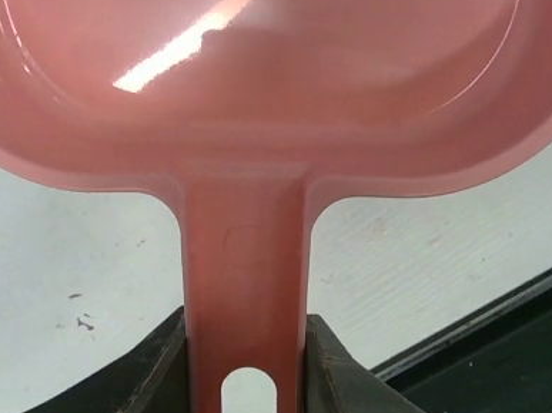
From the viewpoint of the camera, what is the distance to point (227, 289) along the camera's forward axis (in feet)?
0.38

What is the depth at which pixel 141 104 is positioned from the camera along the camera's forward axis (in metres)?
0.13

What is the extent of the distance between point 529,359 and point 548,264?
2.21 inches

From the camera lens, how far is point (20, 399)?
27.2 cm

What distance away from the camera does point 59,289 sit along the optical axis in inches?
9.62

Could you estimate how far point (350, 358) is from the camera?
10.5cm

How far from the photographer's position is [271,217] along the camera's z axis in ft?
0.37

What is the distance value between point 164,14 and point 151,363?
0.08 meters

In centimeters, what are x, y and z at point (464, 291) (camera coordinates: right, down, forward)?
(8.6, 3.9, 25.5)

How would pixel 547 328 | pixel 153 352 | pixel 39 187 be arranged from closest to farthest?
pixel 153 352 → pixel 39 187 → pixel 547 328

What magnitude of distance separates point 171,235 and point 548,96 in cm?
16.1

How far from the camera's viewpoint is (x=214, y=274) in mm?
114

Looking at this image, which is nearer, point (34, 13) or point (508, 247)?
point (34, 13)

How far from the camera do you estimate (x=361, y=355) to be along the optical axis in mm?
269

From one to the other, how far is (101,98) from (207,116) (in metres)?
0.02

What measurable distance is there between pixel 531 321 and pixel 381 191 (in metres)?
0.20

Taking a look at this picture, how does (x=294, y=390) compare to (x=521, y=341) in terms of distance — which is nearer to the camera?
(x=294, y=390)

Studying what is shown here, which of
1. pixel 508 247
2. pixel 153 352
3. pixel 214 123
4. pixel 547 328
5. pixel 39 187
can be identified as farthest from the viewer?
pixel 547 328

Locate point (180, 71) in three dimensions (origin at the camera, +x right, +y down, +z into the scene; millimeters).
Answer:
(-22, -30, 130)

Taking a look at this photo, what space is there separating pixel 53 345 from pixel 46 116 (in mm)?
168

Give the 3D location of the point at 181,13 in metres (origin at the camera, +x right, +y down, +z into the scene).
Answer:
(-0.021, -0.042, 0.127)

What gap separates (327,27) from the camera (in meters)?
0.13
